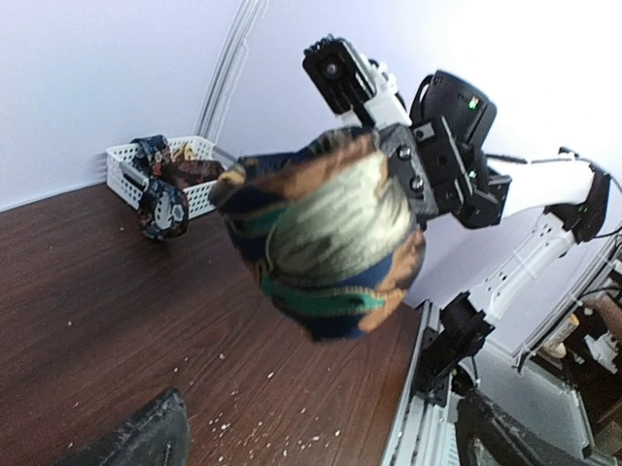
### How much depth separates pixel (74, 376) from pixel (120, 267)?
The depth of pixel (120, 267) exceeds that of pixel (74, 376) by 6.3 in.

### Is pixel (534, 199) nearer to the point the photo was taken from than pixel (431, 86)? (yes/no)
no

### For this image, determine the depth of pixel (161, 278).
Along the camera's viewing axis, pixel (161, 278) is 18.2 in out.

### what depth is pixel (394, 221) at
The range from the camera to pixel (394, 221) is 3.9 in.

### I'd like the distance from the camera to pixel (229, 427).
From where the picture was taken, pixel (229, 427) is about 12.6 in away.

